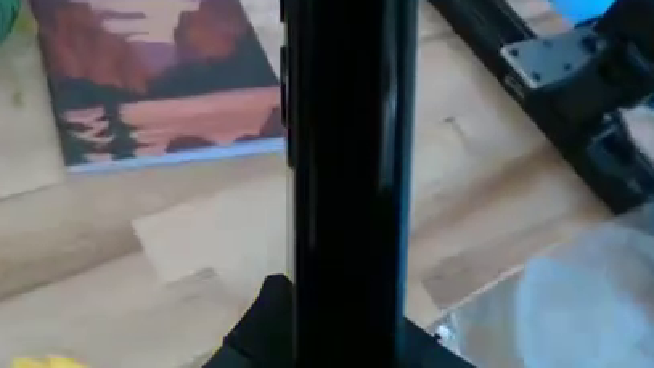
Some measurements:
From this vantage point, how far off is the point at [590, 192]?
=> About 48.4 cm
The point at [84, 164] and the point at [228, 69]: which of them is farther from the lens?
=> The point at [228, 69]
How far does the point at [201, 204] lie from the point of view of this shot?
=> About 32.0 cm
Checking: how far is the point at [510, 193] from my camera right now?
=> About 44.2 cm
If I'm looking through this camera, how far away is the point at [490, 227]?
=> About 41.1 cm
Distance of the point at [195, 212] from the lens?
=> About 31.5 cm
